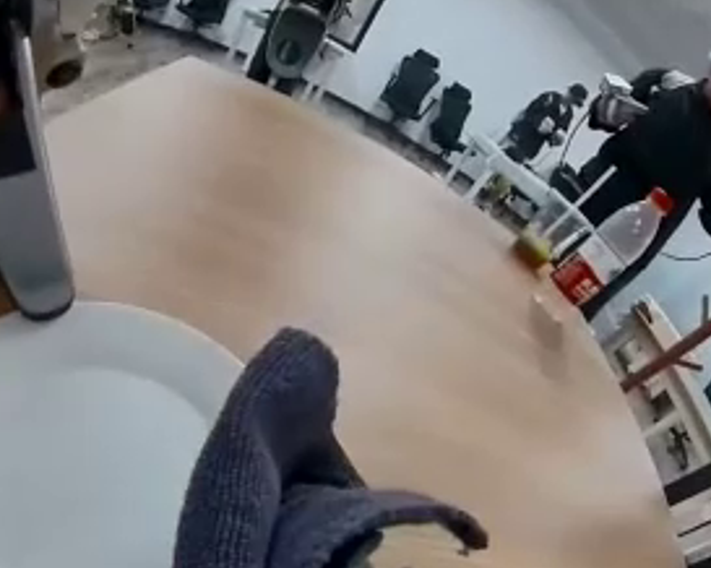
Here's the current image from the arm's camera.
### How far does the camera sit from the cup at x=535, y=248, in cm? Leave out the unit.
69.5

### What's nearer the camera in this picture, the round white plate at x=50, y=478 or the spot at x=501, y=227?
round white plate at x=50, y=478

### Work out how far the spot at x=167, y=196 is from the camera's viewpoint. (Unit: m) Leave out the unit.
0.261

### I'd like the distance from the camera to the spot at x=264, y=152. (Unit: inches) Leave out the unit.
16.3

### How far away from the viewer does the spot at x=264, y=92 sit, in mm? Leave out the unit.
625

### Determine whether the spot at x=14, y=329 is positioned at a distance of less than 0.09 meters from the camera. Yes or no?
no

